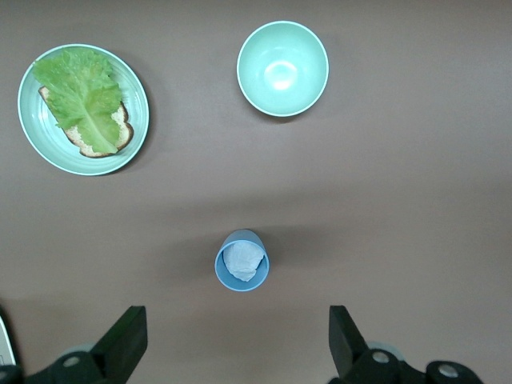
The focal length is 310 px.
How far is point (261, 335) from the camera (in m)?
0.58
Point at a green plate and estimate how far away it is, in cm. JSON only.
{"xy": [46, 138], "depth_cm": 49.7}
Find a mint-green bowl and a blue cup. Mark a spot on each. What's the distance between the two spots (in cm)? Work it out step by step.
Mint-green bowl: at (283, 63), depth ≈ 48.6 cm
Blue cup: at (242, 235), depth ≈ 50.4 cm
Offset across the image ≈ 28.0 cm
Depth offset = 50.4 - 48.6 = 1.8 cm
Total distance = √(offset across the image² + depth offset²) = √(28.0² + 1.8²) = 28.1 cm
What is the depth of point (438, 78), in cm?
51.1
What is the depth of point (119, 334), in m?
0.12
